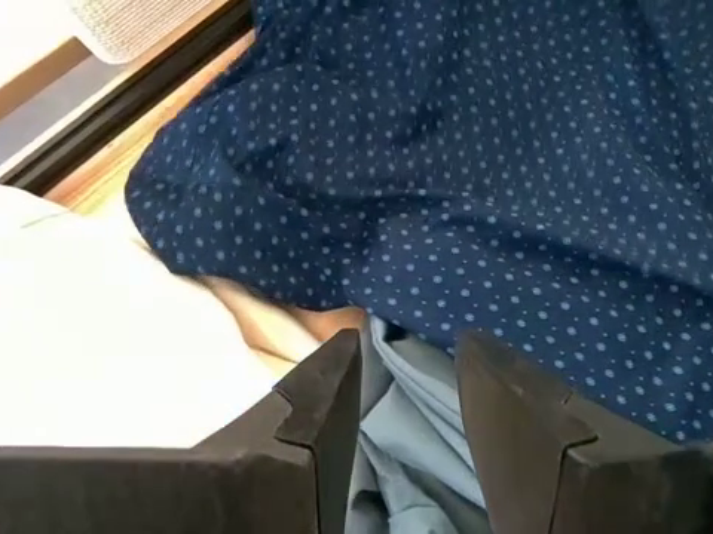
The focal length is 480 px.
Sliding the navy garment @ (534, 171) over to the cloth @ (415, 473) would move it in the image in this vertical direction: down.
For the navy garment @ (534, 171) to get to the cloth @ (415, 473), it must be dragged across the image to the left.
